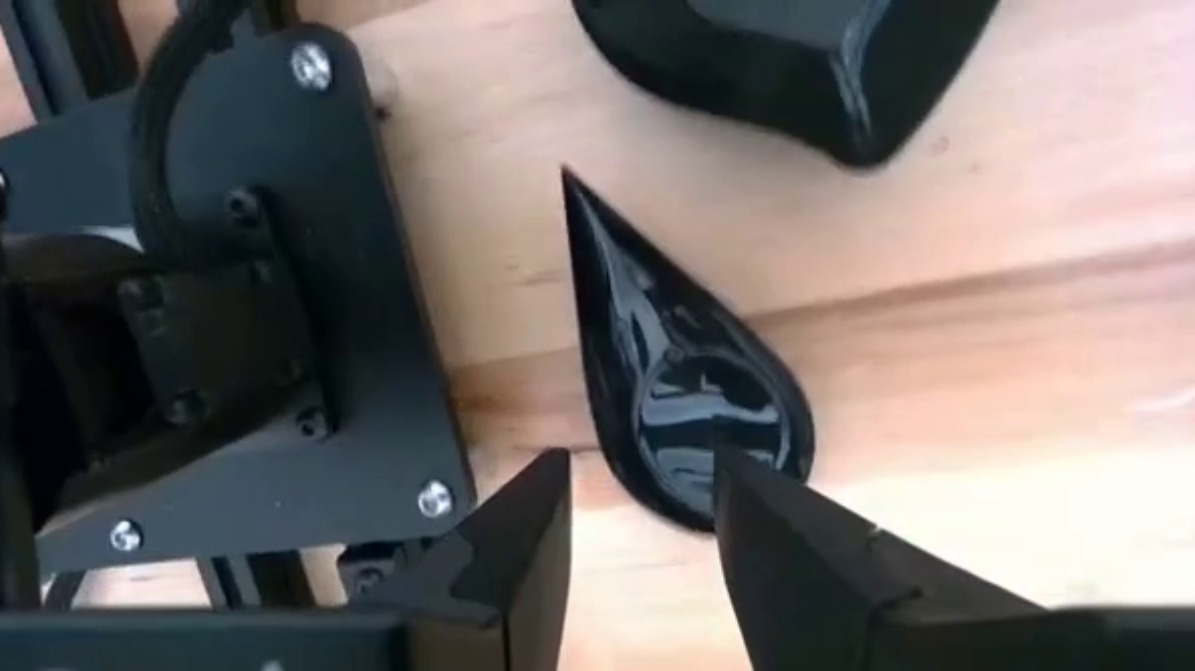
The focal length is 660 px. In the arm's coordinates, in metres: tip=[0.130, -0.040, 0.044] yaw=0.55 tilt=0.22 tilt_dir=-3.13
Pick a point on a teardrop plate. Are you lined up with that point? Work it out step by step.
Teardrop plate: pixel (688, 373)
Spot straight below the gripper: (669, 401)
Error right in the picture ~ 0.004 m
Error up in the picture ~ 0.007 m
Picture right, in the arm's axes = (cos(yaw), sin(yaw)) = (cos(0.55), sin(0.55)) = (0.853, 0.523)
Picture up, in the arm's axes = (-sin(yaw), cos(yaw)) = (-0.523, 0.853)
Move = error right * picture right + error up * picture up = 0.004 * (0.853, 0.523) + 0.007 * (-0.523, 0.853) = (0.000, 0.008) m
Goal = tip + move = (0.130, -0.040) + (0.000, 0.008) = (0.130, -0.032) m
Distance to move = sqrt(0.000**2 + 0.008**2) = 0.008 m
Lined up (within 0.02 m)? 0.008 < 0.02, so yes
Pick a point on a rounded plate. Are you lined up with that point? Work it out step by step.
Rounded plate: pixel (794, 65)
Spot straight below the gripper: (669, 401)
Error right in the picture ~ 0.023 m
Error up in the picture ~ 0.072 m
Picture right, in the arm's axes = (cos(yaw), sin(yaw)) = (cos(0.55), sin(0.55)) = (0.853, 0.523)
Picture up, in the arm's axes = (-sin(yaw), cos(yaw)) = (-0.523, 0.853)
Move = error right * picture right + error up * picture up = 0.023 * (0.853, 0.523) + 0.072 * (-0.523, 0.853) = (-0.018, 0.073) m
Goal = tip + move = (0.130, -0.040) + (-0.018, 0.073) = (0.112, 0.033) m
Distance to move = sqrt((-0.018)**2 + 0.073**2) = 0.075 m
Lined up (within 0.02 m)? 0.075 >= 0.02, so no
